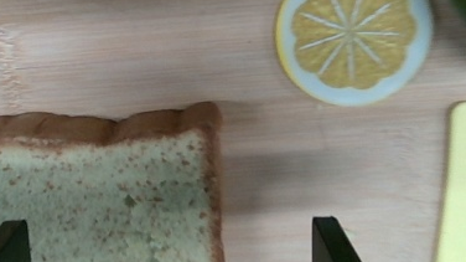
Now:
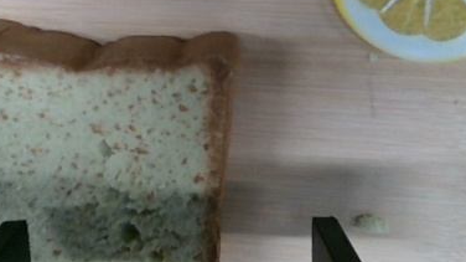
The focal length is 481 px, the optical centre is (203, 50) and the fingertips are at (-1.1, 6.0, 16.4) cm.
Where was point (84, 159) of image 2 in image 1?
[114, 212]
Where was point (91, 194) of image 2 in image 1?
[121, 239]
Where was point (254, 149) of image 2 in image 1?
[242, 187]
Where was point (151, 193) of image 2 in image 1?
[168, 231]
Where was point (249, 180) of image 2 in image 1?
[242, 211]
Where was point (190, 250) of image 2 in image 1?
out of view
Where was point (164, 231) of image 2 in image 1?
[180, 261]
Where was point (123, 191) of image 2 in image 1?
[146, 233]
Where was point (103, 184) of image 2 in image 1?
[130, 229]
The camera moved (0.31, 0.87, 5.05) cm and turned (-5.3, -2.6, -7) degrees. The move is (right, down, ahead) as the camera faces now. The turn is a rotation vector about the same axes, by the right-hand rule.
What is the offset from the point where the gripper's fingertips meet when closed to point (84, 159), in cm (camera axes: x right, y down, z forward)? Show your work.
Match in image 1: (114, 212)
Lens distortion: small
With the camera's turn undone = (114, 212) rotated by (5.3, 2.6, 7) degrees = (123, 153)
Disparity in x = 123 - 84 = 39 px
Pixels from centre = 123 - 203 = -80 px
Depth = (focal length × move right - pixels from centre × move ahead) / disparity = (481 × 0.31 - (-80) × 5.05) / 39 = (149.11 - (-404)) / 39 = 553.11 / 39 = 14.2 cm
Right of the camera = (x - centre x) × depth / focal length = (84 - 203) × 14.2 / 481 = -3.5 cm
Down from the camera = (y - centre y) × depth / focal length = (159 - 50) × 14.2 / 481 = 3.2 cm
Offset = (right, down, depth) - fingertips = (-3.5, 3.2, 14.2) - (-1.1, 6.0, 16.4) = (-2.4, -2.8, -2.2) cm
Is that point where the fingertips would close? no
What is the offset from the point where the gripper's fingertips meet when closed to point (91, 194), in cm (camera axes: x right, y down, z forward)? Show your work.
Match in image 1: (121, 239)
Lens distortion: small
With the camera's turn undone = (121, 239) rotated by (5.3, 2.6, 7) degrees = (127, 179)
Disparity in x = 127 - 91 = 36 px
Pixels from centre = 127 - 203 = -76 px
Depth = (focal length × move right - pixels from centre × move ahead) / disparity = (481 × 0.31 - (-76) × 5.05) / 36 = (149.11 - (-383.8)) / 36 = 532.91 / 36 = 14.8 cm
Right of the camera = (x - centre x) × depth / focal length = (91 - 203) × 14.8 / 481 = -3.4 cm
Down from the camera = (y - centre y) × depth / focal length = (194 - 50) × 14.8 / 481 = 4.4 cm
Offset = (right, down, depth) - fingertips = (-3.4, 4.4, 14.8) - (-1.1, 6.0, 16.4) = (-2.3, -1.6, -1.6) cm
Is that point where the fingertips would close? maybe
